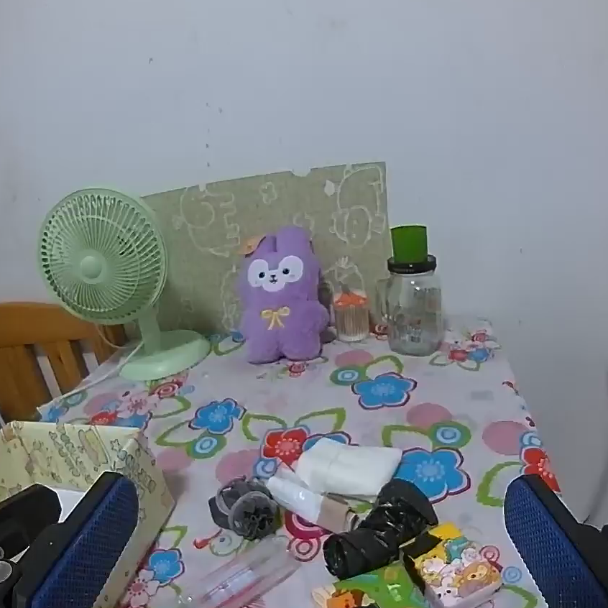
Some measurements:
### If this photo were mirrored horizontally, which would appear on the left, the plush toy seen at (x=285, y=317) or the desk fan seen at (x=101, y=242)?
The plush toy.

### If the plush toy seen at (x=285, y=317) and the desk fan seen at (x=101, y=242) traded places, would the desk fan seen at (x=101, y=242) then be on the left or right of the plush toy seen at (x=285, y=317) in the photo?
Right.

